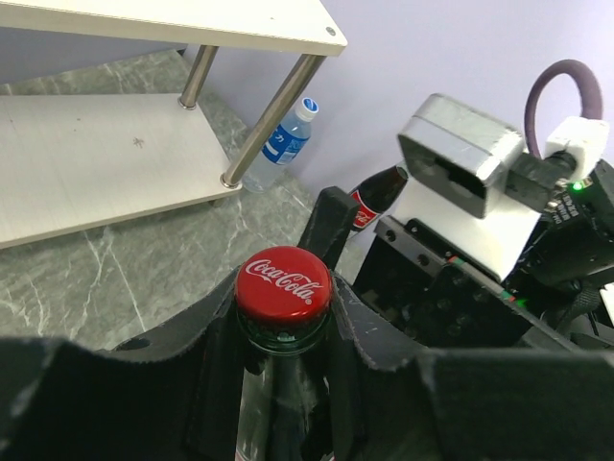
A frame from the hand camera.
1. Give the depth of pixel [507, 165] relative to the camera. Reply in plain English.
The camera is 0.131 meters from pixel [507, 165].
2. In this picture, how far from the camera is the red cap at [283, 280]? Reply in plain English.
0.107 meters, roughly.
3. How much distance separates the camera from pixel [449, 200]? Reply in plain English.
I'd estimate 0.173 meters.
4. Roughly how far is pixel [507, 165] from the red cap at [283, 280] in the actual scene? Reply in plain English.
About 0.089 meters, straight-line.
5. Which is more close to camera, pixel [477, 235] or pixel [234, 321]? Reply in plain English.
Pixel [234, 321], I think.
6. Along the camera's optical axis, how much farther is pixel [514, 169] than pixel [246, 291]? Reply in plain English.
Pixel [514, 169] sits 0.027 meters further back.
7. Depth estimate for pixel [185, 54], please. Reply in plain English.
Estimated at 0.798 meters.
